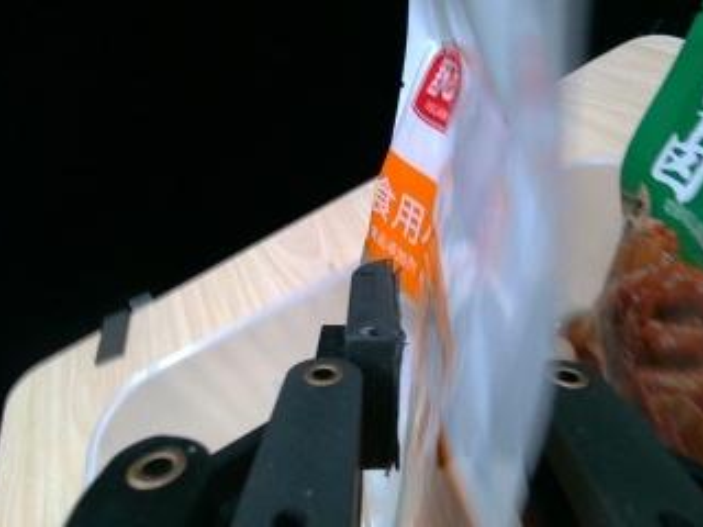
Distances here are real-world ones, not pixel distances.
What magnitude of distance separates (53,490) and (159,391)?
159 millimetres

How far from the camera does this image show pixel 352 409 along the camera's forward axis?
0.067 meters

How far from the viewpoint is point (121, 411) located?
0.618 ft

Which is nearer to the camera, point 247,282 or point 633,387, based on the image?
point 633,387

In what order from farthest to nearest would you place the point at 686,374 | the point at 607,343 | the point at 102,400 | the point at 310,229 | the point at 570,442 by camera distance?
the point at 310,229, the point at 102,400, the point at 607,343, the point at 686,374, the point at 570,442

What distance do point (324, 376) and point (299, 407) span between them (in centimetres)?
1.1

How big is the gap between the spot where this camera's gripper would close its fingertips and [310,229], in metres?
0.271

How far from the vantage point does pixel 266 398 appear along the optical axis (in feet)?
0.725

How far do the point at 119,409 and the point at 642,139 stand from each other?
8.73 inches

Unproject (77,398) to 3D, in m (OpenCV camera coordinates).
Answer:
(-0.188, 0.093, 0.335)

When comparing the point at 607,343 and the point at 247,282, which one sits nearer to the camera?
the point at 607,343

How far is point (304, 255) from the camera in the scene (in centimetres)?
35.8

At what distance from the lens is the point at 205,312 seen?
35.2cm

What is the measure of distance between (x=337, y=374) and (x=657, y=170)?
0.474 ft

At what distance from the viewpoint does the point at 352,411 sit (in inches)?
2.64

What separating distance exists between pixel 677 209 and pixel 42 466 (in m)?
0.366

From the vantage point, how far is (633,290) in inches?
6.62

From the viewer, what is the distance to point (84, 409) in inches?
12.81

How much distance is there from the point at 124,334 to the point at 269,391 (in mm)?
195

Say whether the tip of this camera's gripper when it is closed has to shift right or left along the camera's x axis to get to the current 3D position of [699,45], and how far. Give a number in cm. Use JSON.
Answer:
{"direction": "right", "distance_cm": 10.0}

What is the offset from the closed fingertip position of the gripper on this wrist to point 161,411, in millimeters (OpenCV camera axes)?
(-91, 54, 86)

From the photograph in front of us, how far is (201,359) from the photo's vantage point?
0.196 meters

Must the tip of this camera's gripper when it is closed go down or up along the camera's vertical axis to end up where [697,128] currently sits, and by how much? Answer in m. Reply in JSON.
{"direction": "up", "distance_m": 0.049}

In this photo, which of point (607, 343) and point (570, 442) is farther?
point (607, 343)

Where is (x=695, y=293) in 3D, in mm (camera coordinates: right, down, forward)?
(104, 9, 140)

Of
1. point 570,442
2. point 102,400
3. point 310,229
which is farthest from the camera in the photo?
point 310,229

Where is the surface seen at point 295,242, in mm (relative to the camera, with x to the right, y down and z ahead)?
(-43, -16, 372)
